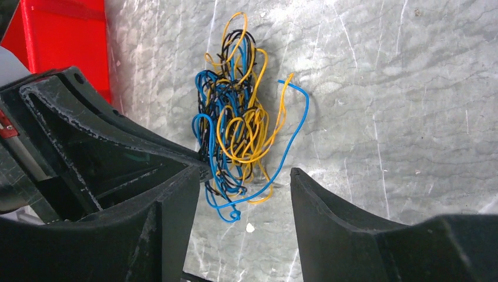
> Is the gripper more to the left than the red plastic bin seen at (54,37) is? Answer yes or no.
No.
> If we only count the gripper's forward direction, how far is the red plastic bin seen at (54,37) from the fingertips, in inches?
6.5
